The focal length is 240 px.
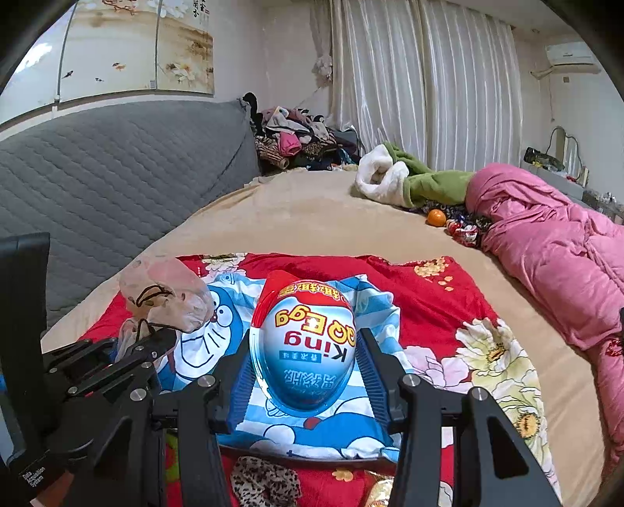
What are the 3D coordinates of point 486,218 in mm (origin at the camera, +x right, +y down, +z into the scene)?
(509, -157, 540)

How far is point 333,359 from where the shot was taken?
8.8 cm

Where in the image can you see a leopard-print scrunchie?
(265, 480)

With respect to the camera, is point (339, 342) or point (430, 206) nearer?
point (339, 342)

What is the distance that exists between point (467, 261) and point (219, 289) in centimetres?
56.2

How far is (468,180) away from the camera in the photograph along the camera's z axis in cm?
63.0

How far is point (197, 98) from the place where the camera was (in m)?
1.13

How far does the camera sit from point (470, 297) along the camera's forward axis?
0.36 metres

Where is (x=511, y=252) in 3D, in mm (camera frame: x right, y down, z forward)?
(484, -49, 424)

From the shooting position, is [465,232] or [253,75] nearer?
[465,232]

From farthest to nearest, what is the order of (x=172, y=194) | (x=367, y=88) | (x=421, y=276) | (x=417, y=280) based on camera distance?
(x=367, y=88) → (x=172, y=194) → (x=421, y=276) → (x=417, y=280)

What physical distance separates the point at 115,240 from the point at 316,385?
834mm

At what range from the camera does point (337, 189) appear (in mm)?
1078

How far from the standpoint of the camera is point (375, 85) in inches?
69.34

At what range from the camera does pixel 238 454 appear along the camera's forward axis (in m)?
0.19

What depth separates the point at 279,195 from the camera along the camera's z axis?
103.5cm

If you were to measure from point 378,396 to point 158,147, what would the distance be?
108.7cm

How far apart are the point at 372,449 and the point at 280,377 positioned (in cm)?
18.9
